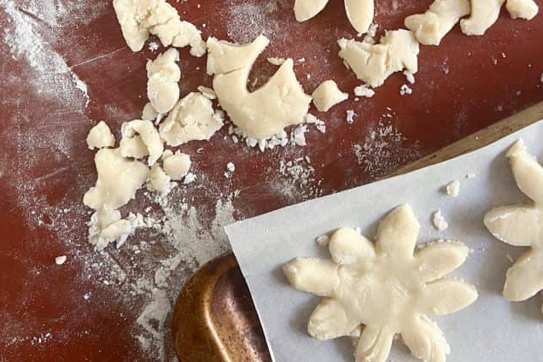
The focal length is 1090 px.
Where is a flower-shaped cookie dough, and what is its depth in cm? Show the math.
Position in the image: (384, 289)
Opposite edges: (290, 283), (476, 294)
Size in pixels = sqrt((476 - 290)**2 + (294 - 283)**2) = 186 px
Physical size ~ 8.2 cm
Depth = focal length * physical size / size in pixels = 1090 * 8.2 / 186 = 48.1 cm
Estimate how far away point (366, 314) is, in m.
0.48
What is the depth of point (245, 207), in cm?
51.4
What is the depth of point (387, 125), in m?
0.51
